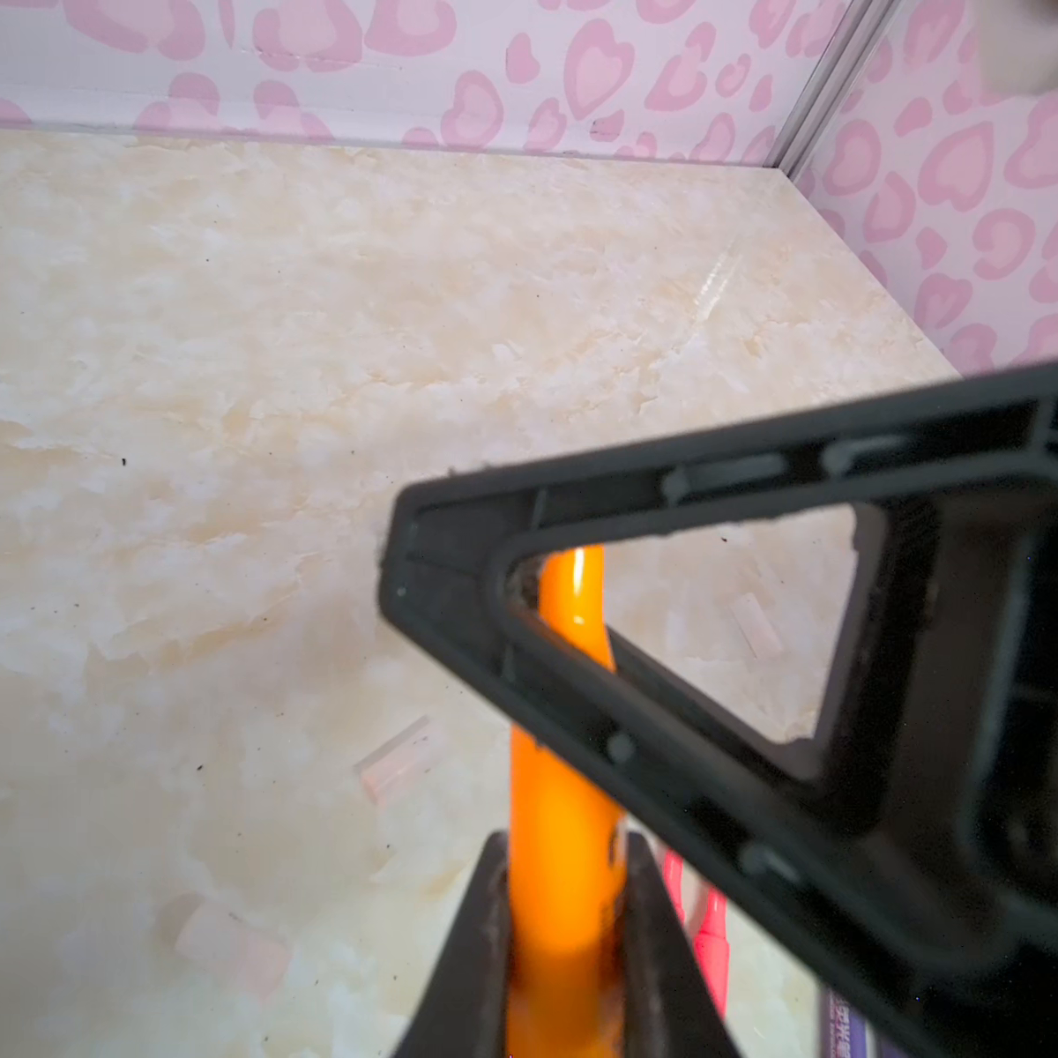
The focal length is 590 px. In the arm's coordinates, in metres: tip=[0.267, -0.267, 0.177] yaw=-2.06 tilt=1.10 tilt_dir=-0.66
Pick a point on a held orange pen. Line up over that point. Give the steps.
Held orange pen: at (559, 787)
Spot straight below the gripper: (557, 870)
Error right in the picture ≈ -0.009 m
Error up in the picture ≈ 0.006 m
Picture right, in the arm's axes = (cos(yaw), sin(yaw)) = (cos(-2.06), sin(-2.06)) = (-0.470, -0.883)
Picture up, in the arm's axes = (-sin(yaw), cos(yaw)) = (0.883, -0.470)
Move = error right × picture right + error up × picture up = -0.009 × (-0.470, -0.883) + 0.006 × (0.883, -0.470) = (0.010, 0.005) m
New position = tip + move = (0.267, -0.267) + (0.010, 0.005) = (0.277, -0.262) m
Length of the move = √(0.010² + 0.005²) = 0.011 m
Lined up to begin with (within 0.02 m)? 0.011 < 0.02, so yes
